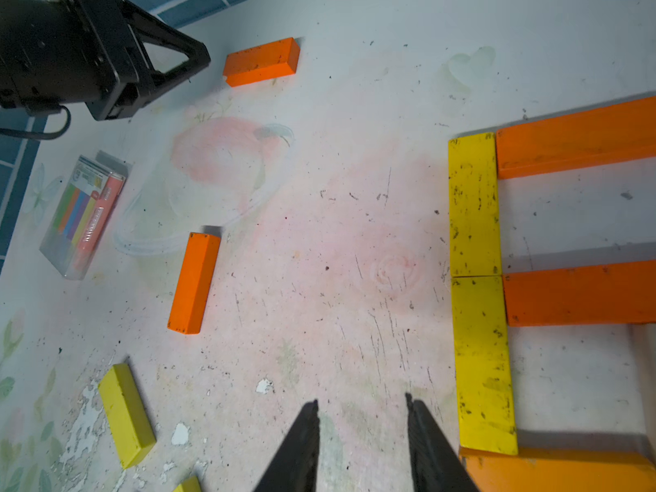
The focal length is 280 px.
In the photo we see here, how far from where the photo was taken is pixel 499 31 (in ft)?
0.67

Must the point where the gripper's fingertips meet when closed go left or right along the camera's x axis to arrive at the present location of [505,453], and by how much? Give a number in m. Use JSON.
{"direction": "right", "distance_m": 0.086}

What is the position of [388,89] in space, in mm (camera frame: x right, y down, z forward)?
(54, -127, 241)

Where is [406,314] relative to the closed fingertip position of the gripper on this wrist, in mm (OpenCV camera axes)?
(47, -8, 99)

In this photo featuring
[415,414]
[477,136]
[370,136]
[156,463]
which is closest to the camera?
[415,414]

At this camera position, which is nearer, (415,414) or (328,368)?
(415,414)

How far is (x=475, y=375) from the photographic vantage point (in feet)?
0.50

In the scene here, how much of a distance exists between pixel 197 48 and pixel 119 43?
5.8 cm

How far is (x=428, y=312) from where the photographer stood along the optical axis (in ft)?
0.61

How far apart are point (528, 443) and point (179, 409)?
28.6cm

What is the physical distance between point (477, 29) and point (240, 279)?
0.28 metres

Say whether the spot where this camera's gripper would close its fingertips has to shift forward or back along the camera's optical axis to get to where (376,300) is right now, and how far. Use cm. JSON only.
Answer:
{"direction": "forward", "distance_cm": 11.1}

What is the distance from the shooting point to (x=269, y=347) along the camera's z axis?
23.9cm

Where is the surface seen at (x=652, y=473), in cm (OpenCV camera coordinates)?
(15.1, 9.9, 11.0)

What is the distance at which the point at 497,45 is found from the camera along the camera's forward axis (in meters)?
0.20

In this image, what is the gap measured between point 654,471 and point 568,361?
51 millimetres

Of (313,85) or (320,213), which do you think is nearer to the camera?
(320,213)

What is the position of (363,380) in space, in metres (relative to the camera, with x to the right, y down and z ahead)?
(0.026, 0.091, 0.196)

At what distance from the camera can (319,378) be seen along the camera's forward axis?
0.21 m

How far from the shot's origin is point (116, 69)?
22.0 centimetres

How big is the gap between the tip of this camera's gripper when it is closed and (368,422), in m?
0.11

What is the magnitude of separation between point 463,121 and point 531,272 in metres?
0.12

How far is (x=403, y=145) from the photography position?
0.22m

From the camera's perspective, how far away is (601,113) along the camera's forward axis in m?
0.15

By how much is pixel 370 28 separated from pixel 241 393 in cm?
33.3

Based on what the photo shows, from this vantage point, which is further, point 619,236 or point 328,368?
point 328,368

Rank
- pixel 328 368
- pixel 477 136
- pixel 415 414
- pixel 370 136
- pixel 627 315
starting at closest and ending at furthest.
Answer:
pixel 415 414 < pixel 627 315 < pixel 477 136 < pixel 328 368 < pixel 370 136
